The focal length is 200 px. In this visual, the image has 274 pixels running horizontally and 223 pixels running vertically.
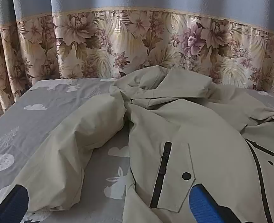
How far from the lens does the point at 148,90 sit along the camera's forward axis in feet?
1.549

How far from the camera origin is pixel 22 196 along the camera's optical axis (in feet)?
0.283

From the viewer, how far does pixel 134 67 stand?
688mm

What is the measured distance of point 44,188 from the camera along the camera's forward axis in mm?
229

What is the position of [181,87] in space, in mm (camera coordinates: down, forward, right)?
(-59, 471, 109)

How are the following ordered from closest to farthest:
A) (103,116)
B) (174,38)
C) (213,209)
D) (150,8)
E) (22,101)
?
(213,209)
(103,116)
(22,101)
(150,8)
(174,38)

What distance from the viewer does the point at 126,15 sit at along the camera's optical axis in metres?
0.585

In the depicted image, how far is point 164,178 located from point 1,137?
377 millimetres

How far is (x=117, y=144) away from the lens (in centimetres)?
38.8

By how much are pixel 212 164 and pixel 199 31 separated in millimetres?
494

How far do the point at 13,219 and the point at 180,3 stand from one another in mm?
730

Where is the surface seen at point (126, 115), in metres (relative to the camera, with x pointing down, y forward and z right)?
(0.010, 0.419, -0.024)

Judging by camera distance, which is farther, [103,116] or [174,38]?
[174,38]

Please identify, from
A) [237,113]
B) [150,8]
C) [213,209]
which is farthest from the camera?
[150,8]

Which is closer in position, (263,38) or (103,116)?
(103,116)

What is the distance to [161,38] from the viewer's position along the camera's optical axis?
0.720 metres

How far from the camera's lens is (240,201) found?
0.244m

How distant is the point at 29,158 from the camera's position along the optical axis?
0.336 m

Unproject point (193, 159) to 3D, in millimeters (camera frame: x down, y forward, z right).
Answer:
(82, 332, 102)

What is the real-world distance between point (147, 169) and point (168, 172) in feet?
0.116

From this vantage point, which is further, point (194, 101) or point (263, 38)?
point (263, 38)

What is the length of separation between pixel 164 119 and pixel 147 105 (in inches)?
2.13

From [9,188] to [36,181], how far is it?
3.17 inches
